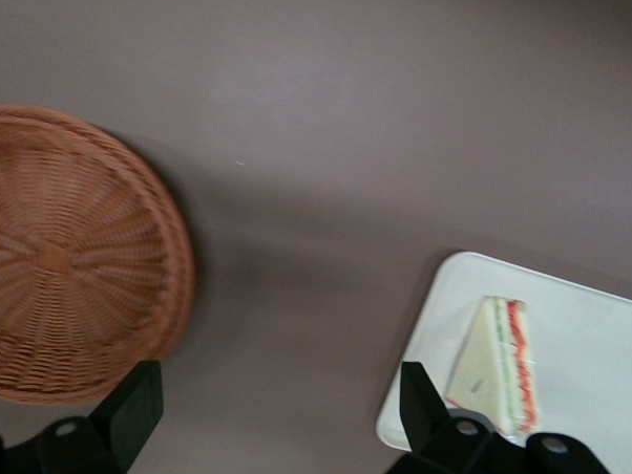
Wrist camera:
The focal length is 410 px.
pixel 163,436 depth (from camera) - 49.2 centimeters
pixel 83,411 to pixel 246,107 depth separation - 6.9 centimeters
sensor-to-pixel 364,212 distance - 44.2 centimeters
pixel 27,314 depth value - 42.9 centimeters
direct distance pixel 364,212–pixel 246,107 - 16.4 centimeters
